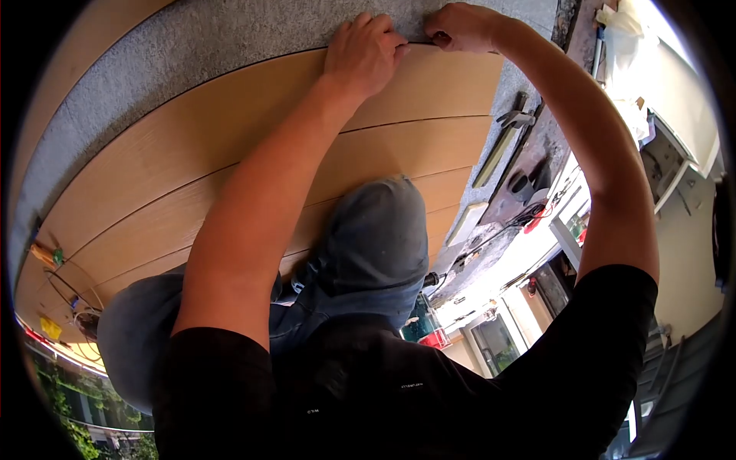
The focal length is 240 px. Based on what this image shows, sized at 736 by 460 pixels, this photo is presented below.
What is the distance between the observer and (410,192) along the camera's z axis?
1.346ft

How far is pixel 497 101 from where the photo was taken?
444 mm

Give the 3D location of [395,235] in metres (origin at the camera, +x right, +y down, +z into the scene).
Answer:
(0.043, 0.004, 0.413)

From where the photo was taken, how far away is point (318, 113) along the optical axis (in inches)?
8.51

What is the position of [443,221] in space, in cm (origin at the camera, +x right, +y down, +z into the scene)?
(24.3, -3.6, 77.0)

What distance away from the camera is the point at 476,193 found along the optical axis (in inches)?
28.66

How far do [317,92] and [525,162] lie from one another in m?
0.87

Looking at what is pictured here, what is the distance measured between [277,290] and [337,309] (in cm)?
18.7

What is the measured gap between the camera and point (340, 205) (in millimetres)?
462

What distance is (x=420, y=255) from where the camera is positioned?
44.9 centimetres

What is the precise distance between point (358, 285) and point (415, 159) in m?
0.28

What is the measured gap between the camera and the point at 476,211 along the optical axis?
792mm

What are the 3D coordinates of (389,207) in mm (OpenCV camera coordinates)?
(32, -43, 404)

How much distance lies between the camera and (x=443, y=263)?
1.14m

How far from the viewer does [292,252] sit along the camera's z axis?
0.58 meters
